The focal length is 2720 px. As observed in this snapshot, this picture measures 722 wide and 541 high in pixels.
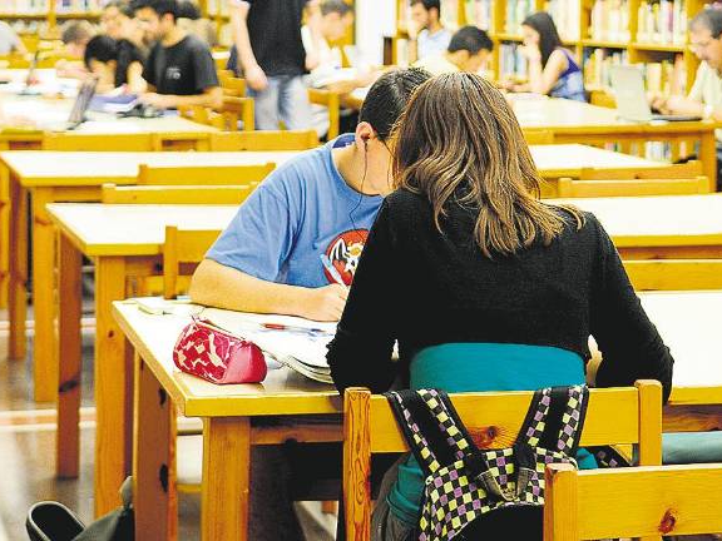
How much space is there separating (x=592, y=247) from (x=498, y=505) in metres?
0.46

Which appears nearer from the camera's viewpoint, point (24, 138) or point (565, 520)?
point (565, 520)

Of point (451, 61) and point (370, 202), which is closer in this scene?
point (370, 202)

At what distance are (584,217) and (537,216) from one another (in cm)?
8

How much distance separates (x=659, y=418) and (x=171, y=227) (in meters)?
2.13

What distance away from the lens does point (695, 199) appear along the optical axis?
718 centimetres

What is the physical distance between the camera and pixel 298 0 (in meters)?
13.8

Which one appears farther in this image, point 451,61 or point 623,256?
point 451,61

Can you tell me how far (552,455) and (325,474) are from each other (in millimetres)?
1260

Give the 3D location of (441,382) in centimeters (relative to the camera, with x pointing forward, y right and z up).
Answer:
(361, 11, -15)

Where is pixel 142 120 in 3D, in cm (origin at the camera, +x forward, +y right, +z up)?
(1165, -94, 64)

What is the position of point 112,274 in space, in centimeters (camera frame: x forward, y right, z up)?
(591, -54, -1)

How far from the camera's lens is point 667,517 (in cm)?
260

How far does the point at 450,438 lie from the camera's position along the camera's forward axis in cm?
332

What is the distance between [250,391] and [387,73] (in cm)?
89

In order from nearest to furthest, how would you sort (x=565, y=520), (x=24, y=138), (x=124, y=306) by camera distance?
(x=565, y=520)
(x=124, y=306)
(x=24, y=138)

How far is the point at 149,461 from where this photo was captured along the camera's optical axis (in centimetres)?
493

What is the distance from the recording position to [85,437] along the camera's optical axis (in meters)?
7.53

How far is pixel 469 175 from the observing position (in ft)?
12.1

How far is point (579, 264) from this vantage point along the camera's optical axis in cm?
364

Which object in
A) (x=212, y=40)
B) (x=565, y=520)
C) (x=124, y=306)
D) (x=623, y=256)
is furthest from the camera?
(x=212, y=40)

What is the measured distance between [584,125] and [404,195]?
7.36m

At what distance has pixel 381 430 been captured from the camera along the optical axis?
3.29 metres
